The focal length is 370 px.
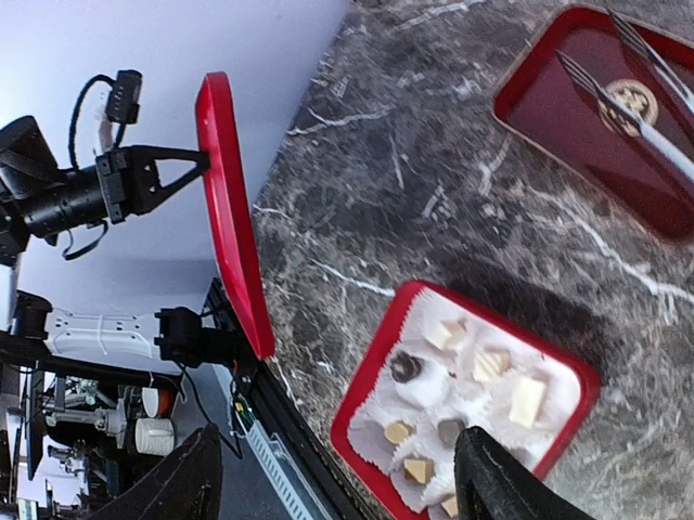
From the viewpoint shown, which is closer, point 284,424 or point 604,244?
point 604,244

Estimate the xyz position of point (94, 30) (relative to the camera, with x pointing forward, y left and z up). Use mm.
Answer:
(482, 435, 414)

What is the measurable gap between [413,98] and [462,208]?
18.7 cm

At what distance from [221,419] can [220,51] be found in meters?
0.70

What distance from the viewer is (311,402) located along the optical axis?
1.497ft

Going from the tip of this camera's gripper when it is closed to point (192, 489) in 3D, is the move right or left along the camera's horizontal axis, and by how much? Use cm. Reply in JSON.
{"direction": "left", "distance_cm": 3.5}

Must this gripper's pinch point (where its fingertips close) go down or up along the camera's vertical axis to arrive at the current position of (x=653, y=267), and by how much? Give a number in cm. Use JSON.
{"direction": "up", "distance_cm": 4.7}

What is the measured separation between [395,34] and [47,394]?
1160 mm

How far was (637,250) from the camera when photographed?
217 millimetres

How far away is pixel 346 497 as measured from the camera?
36.7 cm

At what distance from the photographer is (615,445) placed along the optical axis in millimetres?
193

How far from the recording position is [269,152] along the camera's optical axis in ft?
2.43

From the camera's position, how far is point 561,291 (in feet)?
0.85

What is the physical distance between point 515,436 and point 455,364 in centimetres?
8.1

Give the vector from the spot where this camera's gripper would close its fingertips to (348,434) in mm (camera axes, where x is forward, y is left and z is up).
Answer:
(242, -11, -118)

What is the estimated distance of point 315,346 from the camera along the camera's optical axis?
47.9cm

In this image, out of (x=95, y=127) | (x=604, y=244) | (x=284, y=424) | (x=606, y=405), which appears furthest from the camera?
(x=284, y=424)

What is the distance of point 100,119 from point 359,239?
326 millimetres

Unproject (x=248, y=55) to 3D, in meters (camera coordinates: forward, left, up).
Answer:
(0.650, 0.175, 0.409)

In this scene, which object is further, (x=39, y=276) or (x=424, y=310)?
(x=39, y=276)

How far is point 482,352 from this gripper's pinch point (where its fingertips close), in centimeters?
22.8

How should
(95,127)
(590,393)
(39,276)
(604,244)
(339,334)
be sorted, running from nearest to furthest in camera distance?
(590,393) < (604,244) < (95,127) < (339,334) < (39,276)

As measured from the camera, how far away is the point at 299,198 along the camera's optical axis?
59.9cm

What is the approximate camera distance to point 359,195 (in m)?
0.48

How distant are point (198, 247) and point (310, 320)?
371 mm

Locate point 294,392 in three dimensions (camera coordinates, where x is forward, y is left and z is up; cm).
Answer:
(48.7, 5.8, -18.1)

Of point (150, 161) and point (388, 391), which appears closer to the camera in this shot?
point (150, 161)
